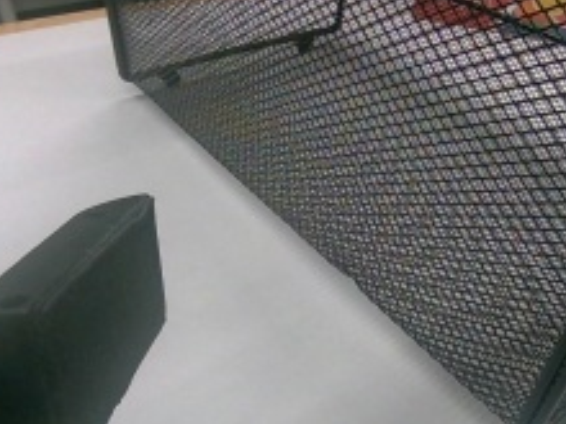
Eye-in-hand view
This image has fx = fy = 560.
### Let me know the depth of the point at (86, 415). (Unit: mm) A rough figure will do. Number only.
78

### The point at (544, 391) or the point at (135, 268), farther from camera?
point at (544, 391)

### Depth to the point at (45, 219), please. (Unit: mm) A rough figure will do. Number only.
262

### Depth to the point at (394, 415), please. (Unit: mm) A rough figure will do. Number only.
181

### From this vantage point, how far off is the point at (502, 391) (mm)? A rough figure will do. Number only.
175

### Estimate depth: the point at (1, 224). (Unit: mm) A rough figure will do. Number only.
258

